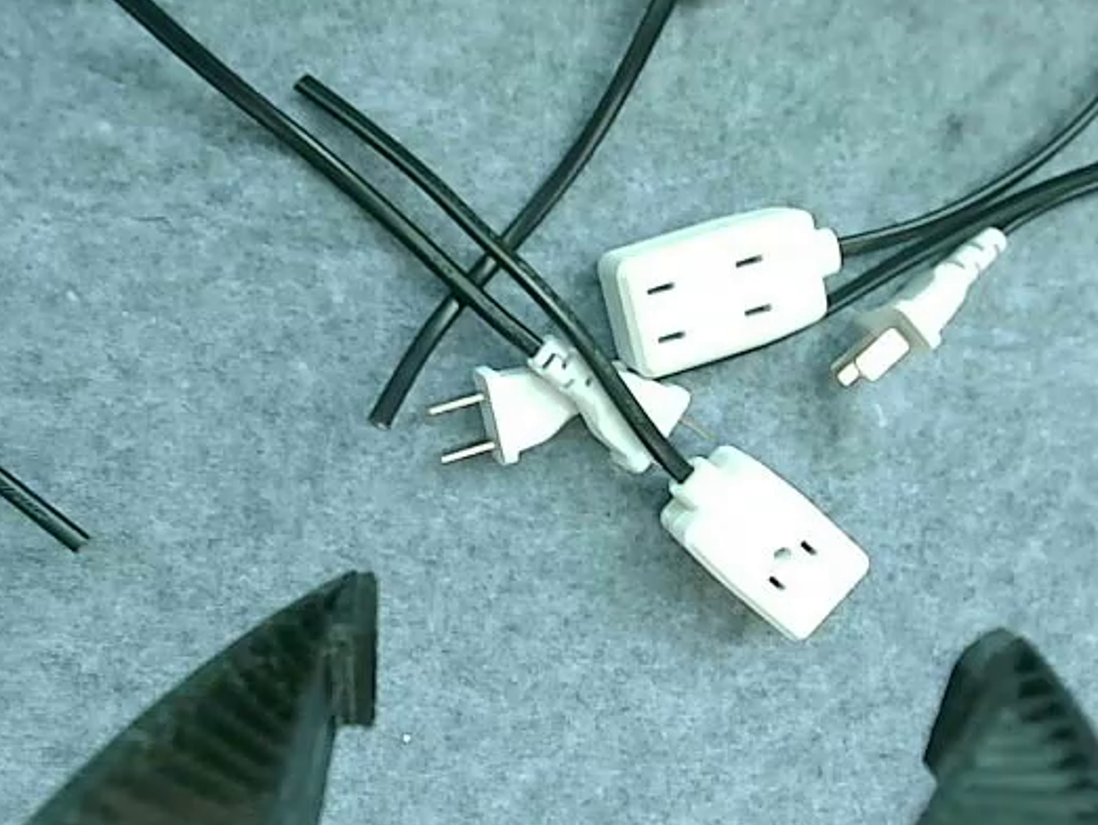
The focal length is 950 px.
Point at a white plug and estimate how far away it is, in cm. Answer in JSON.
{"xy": [909, 325], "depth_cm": 23.2}
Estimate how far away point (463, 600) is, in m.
0.254
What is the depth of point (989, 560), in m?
0.270
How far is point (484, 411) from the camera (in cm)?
24.0
